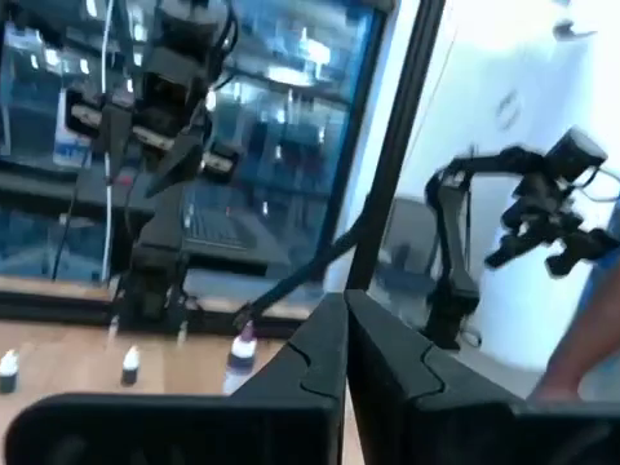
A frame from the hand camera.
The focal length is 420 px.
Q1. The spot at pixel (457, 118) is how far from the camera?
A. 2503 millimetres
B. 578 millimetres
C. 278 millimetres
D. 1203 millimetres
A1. A.

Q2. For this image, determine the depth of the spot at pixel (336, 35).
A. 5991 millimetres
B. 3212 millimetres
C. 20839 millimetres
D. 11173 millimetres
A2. B.

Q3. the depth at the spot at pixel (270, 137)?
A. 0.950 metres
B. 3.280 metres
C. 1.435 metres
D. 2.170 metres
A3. B.

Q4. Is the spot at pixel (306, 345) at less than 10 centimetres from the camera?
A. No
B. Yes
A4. B.

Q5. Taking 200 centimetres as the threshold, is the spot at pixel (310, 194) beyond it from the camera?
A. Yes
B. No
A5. A.

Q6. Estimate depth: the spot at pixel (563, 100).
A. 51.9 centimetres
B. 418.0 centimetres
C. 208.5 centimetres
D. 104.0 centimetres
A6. C.

